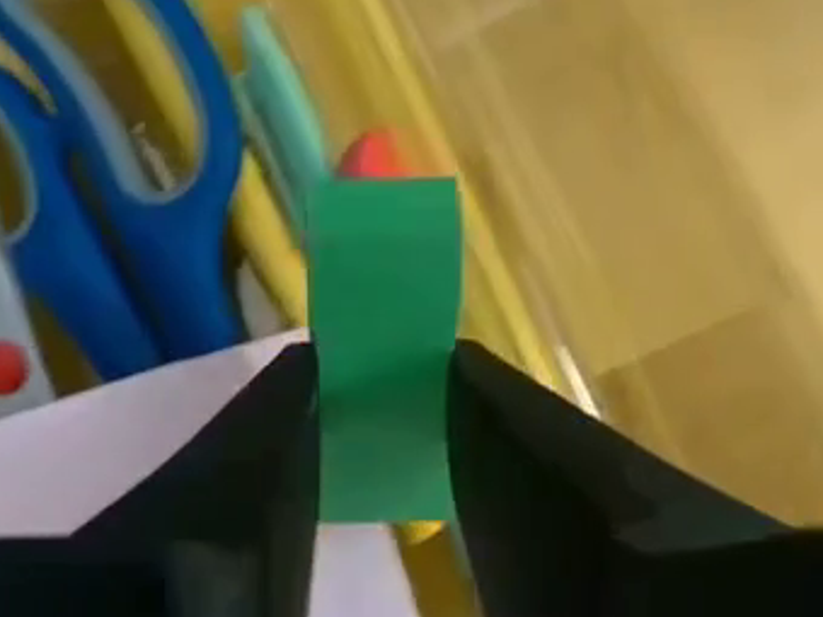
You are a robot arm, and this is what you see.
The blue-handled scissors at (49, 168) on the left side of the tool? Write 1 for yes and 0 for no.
1
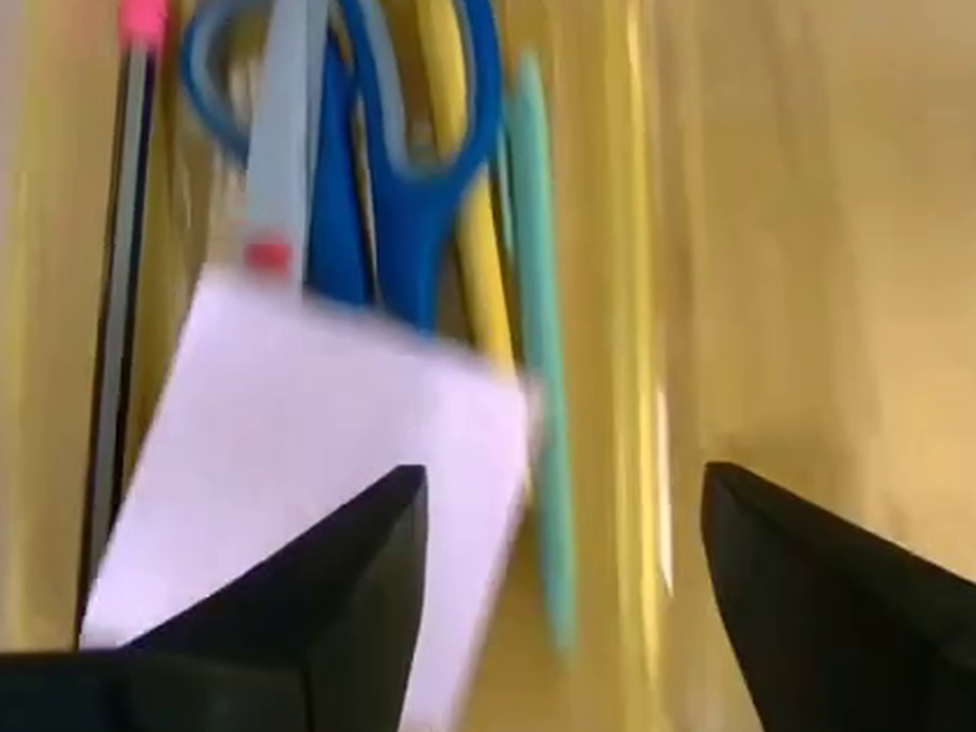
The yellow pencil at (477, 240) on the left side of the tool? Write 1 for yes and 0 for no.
1
